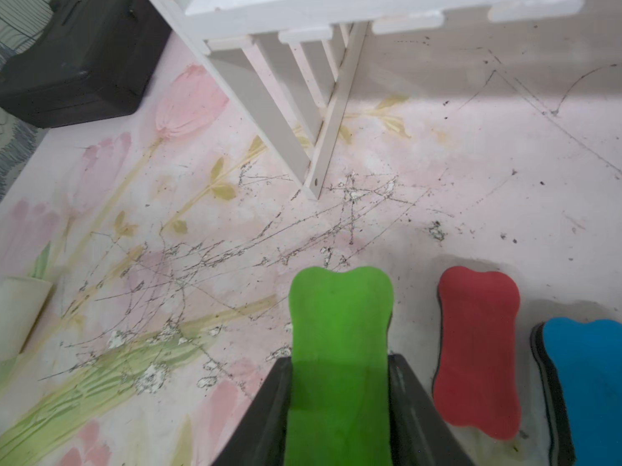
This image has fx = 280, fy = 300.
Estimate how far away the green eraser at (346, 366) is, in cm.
8.5
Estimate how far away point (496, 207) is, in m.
0.18
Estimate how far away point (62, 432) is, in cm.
21.1
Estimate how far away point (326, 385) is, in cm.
8.4
